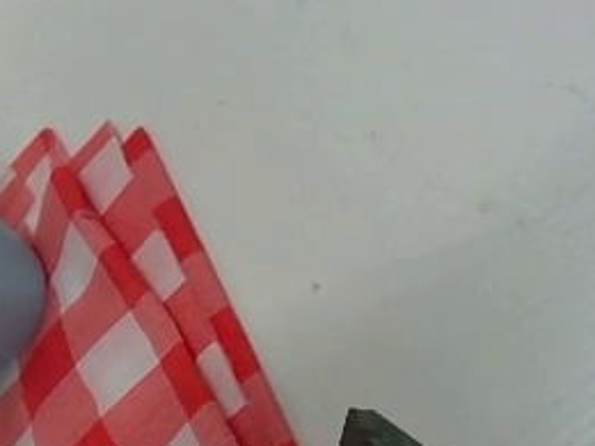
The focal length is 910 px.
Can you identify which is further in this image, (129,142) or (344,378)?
(129,142)

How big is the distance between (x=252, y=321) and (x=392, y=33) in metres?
0.11

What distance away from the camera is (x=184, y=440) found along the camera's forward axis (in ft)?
0.97

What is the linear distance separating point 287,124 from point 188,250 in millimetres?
59

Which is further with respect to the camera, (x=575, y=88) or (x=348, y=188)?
(x=348, y=188)

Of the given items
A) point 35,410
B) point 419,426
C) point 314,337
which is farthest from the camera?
point 35,410

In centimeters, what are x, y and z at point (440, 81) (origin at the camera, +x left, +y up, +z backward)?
(-4.6, 4.6, -31.3)

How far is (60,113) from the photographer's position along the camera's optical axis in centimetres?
41.7

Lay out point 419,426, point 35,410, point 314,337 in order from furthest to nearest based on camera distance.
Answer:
point 35,410
point 314,337
point 419,426

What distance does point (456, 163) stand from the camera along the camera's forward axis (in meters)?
0.30

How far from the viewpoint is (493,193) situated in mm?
287

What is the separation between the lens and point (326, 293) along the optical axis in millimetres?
304

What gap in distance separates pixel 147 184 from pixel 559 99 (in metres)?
0.16

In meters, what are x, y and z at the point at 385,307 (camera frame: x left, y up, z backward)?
(-0.027, -0.027, -0.290)

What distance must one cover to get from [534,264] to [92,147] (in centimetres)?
20.1

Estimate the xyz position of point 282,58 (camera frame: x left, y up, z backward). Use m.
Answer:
(0.007, 0.062, -0.355)

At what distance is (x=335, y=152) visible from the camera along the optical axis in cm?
32.4

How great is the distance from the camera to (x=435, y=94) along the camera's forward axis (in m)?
0.31

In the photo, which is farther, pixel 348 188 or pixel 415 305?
pixel 348 188

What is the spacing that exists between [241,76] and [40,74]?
12.8 cm

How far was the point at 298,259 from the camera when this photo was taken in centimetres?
31.5

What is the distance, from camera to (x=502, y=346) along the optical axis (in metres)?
0.27
